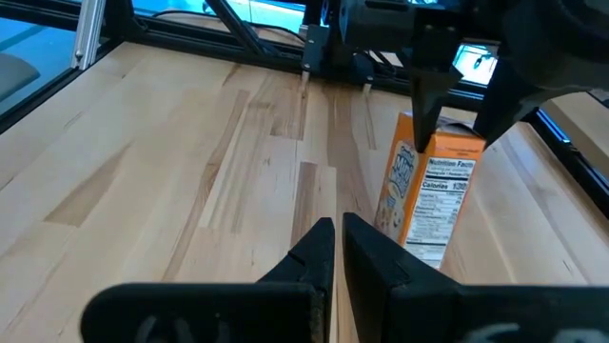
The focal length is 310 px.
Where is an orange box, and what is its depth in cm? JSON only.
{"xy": [428, 176], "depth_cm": 22.0}
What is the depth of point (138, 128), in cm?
36.8
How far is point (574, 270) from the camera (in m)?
0.33
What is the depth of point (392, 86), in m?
0.55
